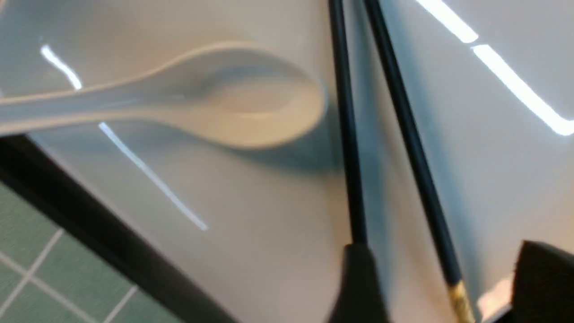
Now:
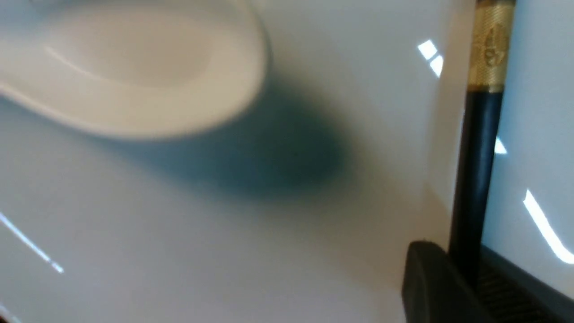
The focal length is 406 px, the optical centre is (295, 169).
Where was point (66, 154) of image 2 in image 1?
[211, 165]
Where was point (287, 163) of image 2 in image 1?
[341, 142]
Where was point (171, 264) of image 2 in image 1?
[283, 223]
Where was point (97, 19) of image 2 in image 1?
[219, 82]
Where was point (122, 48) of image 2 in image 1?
[234, 95]
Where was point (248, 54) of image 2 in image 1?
[305, 81]
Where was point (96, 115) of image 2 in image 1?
[225, 138]
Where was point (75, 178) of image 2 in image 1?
[218, 178]
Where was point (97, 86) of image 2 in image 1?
[223, 120]
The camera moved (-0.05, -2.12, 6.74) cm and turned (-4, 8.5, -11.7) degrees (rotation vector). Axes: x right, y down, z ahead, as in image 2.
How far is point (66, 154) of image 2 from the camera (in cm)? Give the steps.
In image 1: (211, 165)
Lens distortion: small
With the camera's turn undone = (211, 165) rotated by (4, -8.5, 11.7) degrees = (151, 112)
Parallax in x = 151 - 66 = 85 px
Pixels from centre = 151 - 295 = -144 px
Depth = (focal length * move right - pixels from centre * move ahead) / parallax = (406 * (-0.05) - (-144) * 6.74) / 85 = (-20.3 - (-970.56)) / 85 = 950.26 / 85 = 11.2 cm
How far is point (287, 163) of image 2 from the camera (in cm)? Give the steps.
In image 1: (341, 142)
Lens distortion: small
With the camera's turn undone = (341, 142) rotated by (4, -8.5, 11.7) degrees = (288, 118)
Parallax in y = 118 - 163 = -45 px
Pixels from centre = 118 - 169 = -51 px
Depth = (focal length * move down - pixels from centre * move ahead) / parallax = (406 * (-2.12) - (-51) * 6.74) / (-45) = (-860.72 - (-343.74)) / (-45) = -516.98 / (-45) = 11.5 cm
